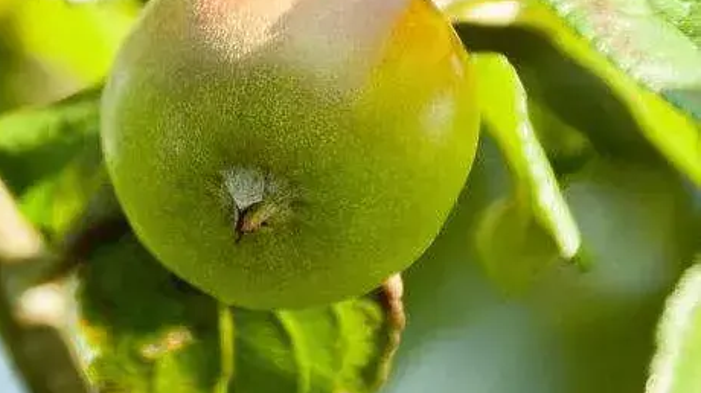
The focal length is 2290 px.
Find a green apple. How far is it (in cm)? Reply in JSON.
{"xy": [288, 124], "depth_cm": 34.7}
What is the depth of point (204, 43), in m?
0.353
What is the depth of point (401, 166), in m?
0.353
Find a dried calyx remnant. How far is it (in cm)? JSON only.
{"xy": [255, 200], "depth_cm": 34.8}
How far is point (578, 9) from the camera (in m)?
0.333
